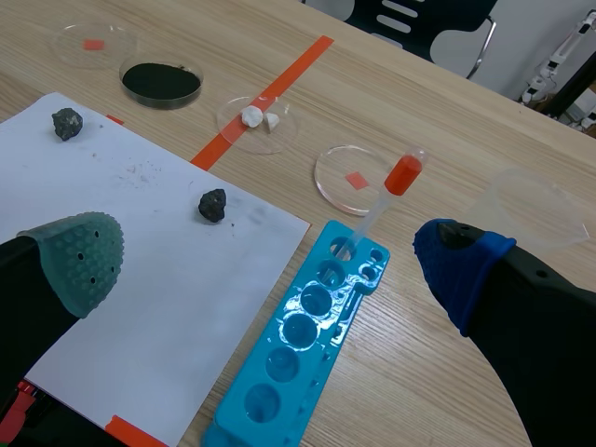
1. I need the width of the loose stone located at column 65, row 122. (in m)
0.025 m
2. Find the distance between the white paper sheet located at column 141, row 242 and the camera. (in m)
0.302 m
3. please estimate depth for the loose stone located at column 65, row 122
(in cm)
33.2 cm
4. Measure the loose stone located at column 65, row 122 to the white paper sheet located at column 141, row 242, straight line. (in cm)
14.1 cm
